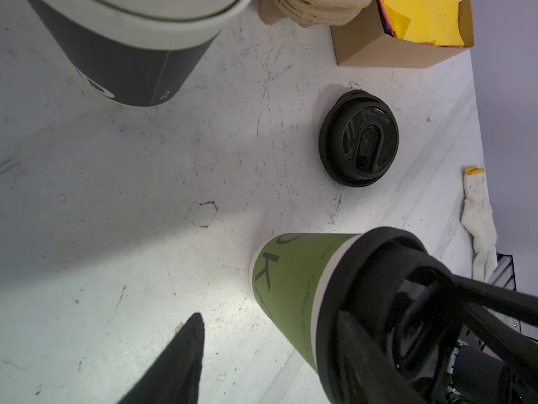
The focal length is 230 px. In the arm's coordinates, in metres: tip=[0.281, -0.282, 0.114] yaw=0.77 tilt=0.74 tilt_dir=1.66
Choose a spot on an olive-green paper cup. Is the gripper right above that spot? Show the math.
Olive-green paper cup: at (287, 289)
Going straight down, the gripper lands at: (210, 274)
Offset right in the picture ~ 0.028 m
Offset up in the picture ~ 0.003 m
Picture right, in the arm's axes = (cos(yaw), sin(yaw)) = (cos(0.77), sin(0.77)) = (0.718, 0.696)
Picture up, in the arm's axes = (-sin(yaw), cos(yaw)) = (-0.696, 0.718)
Move = offset right * picture right + offset up * picture up = 0.028 * (0.718, 0.696) + 0.003 * (-0.696, 0.718) = (0.018, 0.022) m
Target = tip + move = (0.281, -0.282) + (0.018, 0.022) = (0.299, -0.260) m
Distance to move = sqrt(0.018**2 + 0.022**2) = 0.028 m
Lined up (within 0.02 m)? 0.028 >= 0.02, so no
